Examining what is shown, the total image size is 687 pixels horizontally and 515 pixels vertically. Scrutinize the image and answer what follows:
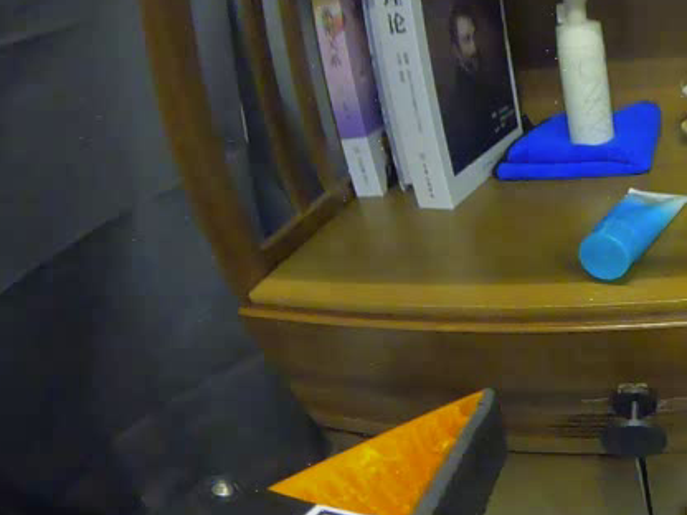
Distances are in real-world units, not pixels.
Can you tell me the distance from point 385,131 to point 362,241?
138 millimetres

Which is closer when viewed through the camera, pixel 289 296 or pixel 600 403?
pixel 600 403

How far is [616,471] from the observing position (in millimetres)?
304

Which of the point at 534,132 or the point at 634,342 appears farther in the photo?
the point at 534,132

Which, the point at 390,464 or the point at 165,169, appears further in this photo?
the point at 165,169

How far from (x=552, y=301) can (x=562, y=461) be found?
14.0 centimetres

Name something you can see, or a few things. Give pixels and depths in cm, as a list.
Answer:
- blue tube (630,233): 26.0 cm
- drawer (542,365): 27.9 cm
- folded blue cloth (572,160): 41.5 cm
- white pump bottle (585,60): 40.8 cm

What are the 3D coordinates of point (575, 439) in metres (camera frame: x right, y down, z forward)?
(0.131, 0.137, 0.306)

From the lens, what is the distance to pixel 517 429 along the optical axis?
1.055 feet

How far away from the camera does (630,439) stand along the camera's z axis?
23.1 centimetres

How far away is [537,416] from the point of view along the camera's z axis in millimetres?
306

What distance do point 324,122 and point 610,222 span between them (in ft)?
0.952

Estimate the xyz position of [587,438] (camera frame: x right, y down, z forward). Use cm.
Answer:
(13.7, 13.6, 30.2)

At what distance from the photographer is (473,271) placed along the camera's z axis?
333 millimetres

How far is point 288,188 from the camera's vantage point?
45.0cm

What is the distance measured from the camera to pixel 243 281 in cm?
39.9

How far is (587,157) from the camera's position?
406mm

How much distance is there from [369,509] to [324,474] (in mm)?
18
